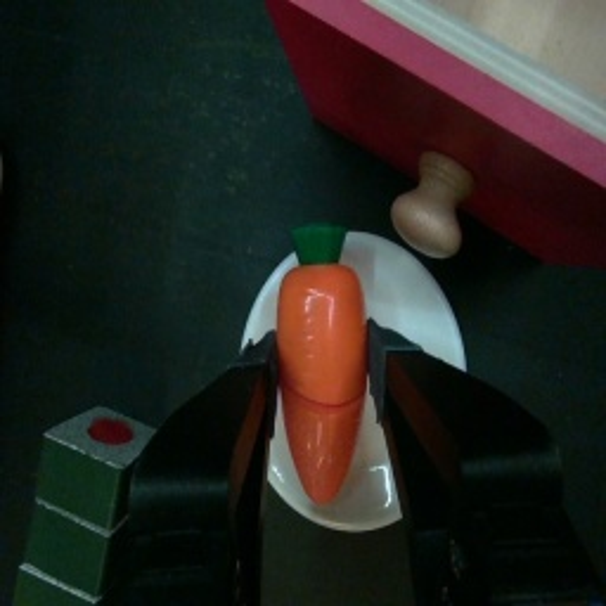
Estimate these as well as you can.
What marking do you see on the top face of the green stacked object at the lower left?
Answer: a round red spot
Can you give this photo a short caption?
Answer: A toy carrot sits between two black gripper fingers above a white oval plate.
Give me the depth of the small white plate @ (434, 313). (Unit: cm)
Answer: 16.7
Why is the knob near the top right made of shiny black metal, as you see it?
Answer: It isn't; it looks like light wood.
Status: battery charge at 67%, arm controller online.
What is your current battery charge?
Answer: 67%
